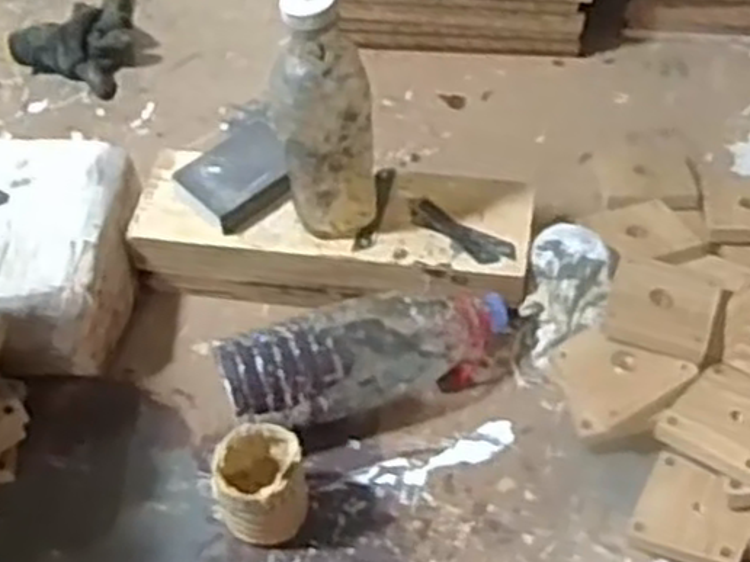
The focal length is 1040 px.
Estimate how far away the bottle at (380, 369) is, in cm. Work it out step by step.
Edge pixels: (226, 391), (513, 315)
Physical size: about 23.5 cm
Size in pixels = sqrt((513 - 226)^2 + (391 - 315)^2) = 297 px
Distance = focal length * physical size / size in pixels = 1040 * 23.5 / 297 = 82.3 cm
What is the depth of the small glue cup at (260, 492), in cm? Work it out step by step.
Edge pixels: (259, 422), (259, 547)
Physical size: about 9.1 cm
Size in pixels = 547 - 422 = 125 px
Distance = focal length * physical size / size in pixels = 1040 * 9.1 / 125 = 75.7 cm
